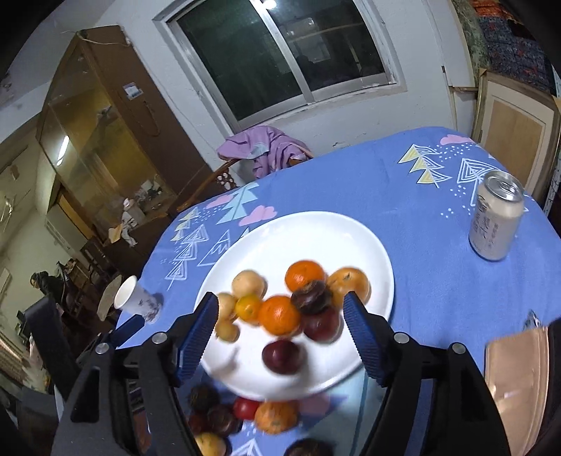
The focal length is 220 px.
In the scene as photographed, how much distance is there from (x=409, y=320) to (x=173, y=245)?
0.557m

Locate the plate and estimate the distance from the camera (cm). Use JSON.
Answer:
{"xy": [305, 231], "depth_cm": 31.5}

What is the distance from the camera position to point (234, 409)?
169mm

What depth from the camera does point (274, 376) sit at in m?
0.195

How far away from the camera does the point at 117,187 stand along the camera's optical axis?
141.0 centimetres

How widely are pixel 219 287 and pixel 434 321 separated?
287 mm

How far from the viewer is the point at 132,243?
1.233 m

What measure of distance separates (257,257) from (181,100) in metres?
1.328

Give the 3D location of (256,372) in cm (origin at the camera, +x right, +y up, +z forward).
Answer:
(-2.8, -14.6, 20.4)

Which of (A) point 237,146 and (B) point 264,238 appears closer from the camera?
(B) point 264,238

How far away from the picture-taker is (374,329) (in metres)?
0.083

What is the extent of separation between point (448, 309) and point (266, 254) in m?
0.262

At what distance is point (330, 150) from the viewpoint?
1219mm

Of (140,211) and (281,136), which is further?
(140,211)

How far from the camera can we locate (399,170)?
340mm

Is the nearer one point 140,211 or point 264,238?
point 264,238

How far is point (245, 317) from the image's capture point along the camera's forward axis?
23.4cm

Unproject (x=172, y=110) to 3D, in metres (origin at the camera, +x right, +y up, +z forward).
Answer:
(-0.722, 0.854, 1.109)
